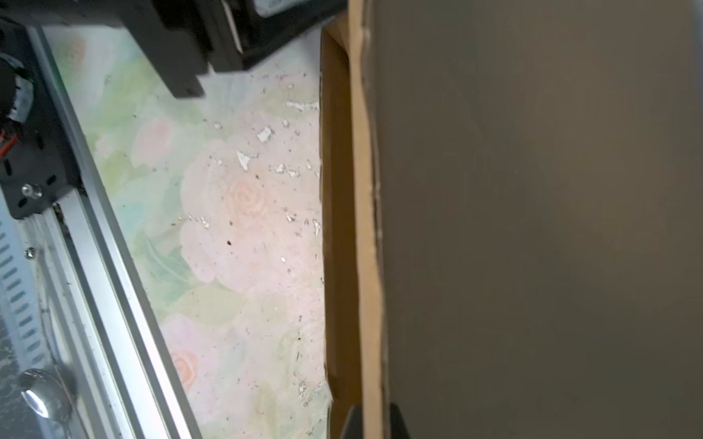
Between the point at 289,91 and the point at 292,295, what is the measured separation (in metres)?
0.14

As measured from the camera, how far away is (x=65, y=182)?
0.30 metres

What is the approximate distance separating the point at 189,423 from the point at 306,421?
9.7 cm

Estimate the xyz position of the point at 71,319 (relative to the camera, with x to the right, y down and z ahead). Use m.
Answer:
(-0.234, 0.079, 0.298)

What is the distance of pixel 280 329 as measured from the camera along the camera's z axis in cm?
24.9

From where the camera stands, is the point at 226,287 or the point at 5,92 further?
the point at 5,92

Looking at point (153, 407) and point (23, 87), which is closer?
point (153, 407)

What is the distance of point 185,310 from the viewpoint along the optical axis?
272 mm

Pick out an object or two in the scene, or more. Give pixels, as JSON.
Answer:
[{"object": "paper box", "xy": [532, 226]}]

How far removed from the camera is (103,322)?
0.29 m

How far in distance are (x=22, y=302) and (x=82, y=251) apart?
7.4cm

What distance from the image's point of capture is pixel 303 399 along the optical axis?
0.787ft

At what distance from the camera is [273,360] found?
0.815 ft

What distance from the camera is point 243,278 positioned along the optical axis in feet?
0.85

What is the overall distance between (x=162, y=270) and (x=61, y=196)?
0.12m

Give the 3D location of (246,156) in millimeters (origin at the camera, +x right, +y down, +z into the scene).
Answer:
(-79, -44, 266)

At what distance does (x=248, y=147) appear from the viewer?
0.27 m
